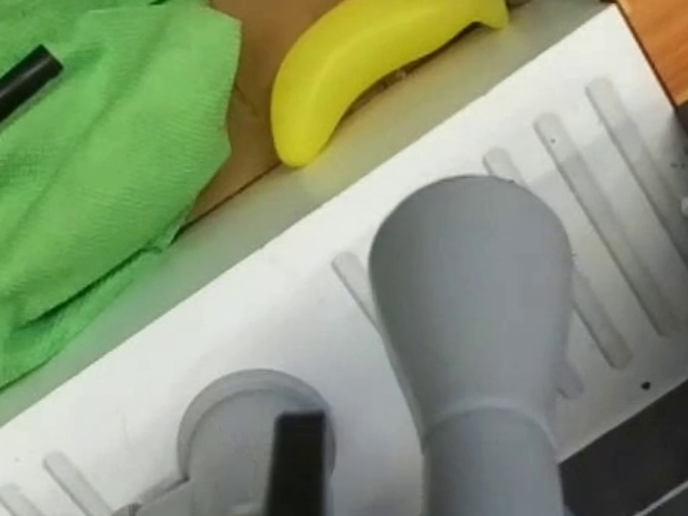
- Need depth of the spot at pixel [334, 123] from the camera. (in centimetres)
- 40.5 cm
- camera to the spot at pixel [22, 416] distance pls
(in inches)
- 13.6 in
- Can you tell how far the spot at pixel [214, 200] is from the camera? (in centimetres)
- 42.8 cm
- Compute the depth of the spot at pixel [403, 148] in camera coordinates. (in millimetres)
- 335 mm
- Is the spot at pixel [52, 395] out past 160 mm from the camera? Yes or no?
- yes
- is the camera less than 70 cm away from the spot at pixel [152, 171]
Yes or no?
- yes
